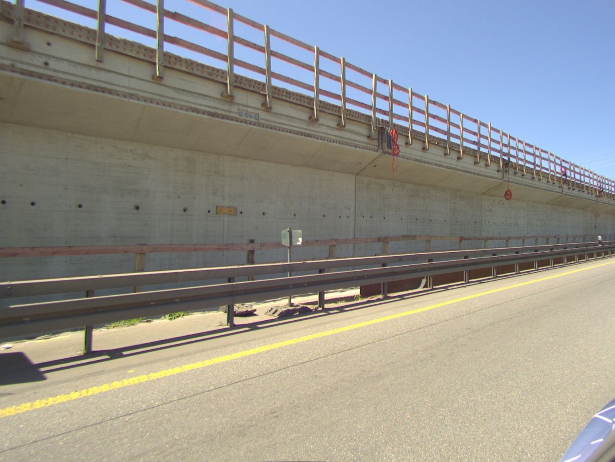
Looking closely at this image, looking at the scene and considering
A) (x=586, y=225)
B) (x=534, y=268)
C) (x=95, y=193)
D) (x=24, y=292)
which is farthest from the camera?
(x=586, y=225)

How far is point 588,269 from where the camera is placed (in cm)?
1434

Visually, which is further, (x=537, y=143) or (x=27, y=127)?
(x=537, y=143)

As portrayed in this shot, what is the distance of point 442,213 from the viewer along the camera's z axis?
17116 mm

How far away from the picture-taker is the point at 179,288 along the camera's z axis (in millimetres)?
9019

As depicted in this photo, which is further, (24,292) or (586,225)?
(586,225)

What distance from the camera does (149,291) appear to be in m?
8.54

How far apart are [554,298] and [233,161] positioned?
8064 mm

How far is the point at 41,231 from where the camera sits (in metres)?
7.20

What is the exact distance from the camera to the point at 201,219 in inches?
371

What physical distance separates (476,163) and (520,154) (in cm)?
473

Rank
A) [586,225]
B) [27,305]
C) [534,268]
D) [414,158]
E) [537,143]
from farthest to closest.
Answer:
[586,225] > [537,143] > [534,268] > [414,158] > [27,305]

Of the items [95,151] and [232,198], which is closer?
[95,151]

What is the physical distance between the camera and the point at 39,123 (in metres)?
7.10

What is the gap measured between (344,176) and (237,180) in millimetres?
4152

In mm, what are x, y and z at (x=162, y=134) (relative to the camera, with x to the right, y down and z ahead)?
(-3250, -2079, 8458)

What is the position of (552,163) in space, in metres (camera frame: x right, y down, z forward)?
(15.08, -4.01, 23.76)

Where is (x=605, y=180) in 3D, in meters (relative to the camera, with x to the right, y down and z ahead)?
(25.82, -4.23, 33.50)

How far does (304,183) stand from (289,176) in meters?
0.61

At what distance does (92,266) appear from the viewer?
778cm

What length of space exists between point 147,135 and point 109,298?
11.3ft

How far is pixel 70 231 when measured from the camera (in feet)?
24.7

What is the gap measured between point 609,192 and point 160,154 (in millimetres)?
39607
